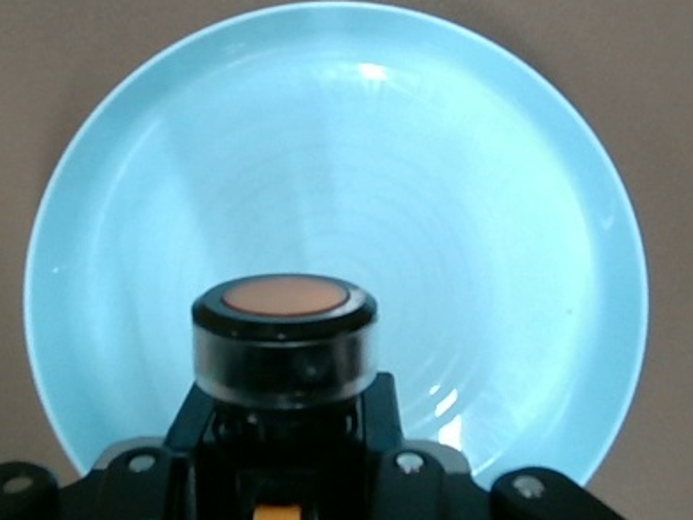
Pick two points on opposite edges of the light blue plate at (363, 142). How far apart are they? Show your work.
Physical size ≈ 17.8 cm
Opposite edges: (34, 229), (642, 251)
Size in pixels = √((642 − 34)² + (251 − 229)²) = 608 px
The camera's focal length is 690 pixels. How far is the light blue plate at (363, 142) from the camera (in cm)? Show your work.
Distance from the camera = focal length × physical size / size in pixels = 690 × 17.8 / 608 = 20.2 cm
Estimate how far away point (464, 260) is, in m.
0.216
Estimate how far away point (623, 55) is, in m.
0.212
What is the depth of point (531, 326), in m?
0.218
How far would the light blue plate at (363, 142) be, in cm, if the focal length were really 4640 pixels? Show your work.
Distance from the camera = focal length × physical size / size in pixels = 4640 × 17.8 / 608 = 135.8 cm
